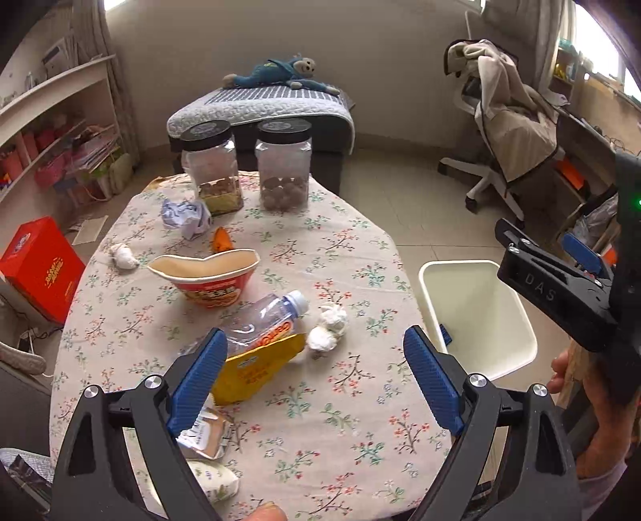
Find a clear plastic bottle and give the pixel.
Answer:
[261, 325]

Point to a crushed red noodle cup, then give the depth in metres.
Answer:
(208,277), 0.254 metres

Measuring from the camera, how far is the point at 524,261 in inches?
3.87

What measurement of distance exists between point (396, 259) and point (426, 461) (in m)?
0.313

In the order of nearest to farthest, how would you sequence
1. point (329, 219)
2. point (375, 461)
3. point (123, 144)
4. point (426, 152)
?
1. point (375, 461)
2. point (329, 219)
3. point (123, 144)
4. point (426, 152)

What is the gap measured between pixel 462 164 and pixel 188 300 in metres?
1.384

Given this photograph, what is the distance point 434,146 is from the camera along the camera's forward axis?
1.247 m

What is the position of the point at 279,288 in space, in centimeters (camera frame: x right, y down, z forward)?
(-5.2, 3.3, 35.1)

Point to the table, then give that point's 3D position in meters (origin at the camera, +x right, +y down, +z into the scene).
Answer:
(361,249), at (0.075, -0.028, 0.407)

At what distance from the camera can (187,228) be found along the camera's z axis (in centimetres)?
38.9

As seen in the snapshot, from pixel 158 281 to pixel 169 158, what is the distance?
116.7cm

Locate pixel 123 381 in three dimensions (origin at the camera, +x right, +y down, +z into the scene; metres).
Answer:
(-0.264, 0.159, 0.234)

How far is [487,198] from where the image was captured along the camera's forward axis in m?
1.066

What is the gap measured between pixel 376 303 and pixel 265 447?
9.48 inches

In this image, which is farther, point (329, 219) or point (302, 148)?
point (329, 219)

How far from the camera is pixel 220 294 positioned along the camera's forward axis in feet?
0.949

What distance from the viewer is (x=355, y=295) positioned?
35.1 cm

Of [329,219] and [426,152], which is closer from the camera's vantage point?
[329,219]

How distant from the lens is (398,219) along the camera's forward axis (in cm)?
88.0

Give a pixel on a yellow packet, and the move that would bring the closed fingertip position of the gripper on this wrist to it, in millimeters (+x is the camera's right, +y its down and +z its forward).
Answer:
[257,369], offset (-64, 79, 119)

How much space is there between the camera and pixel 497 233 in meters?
0.150
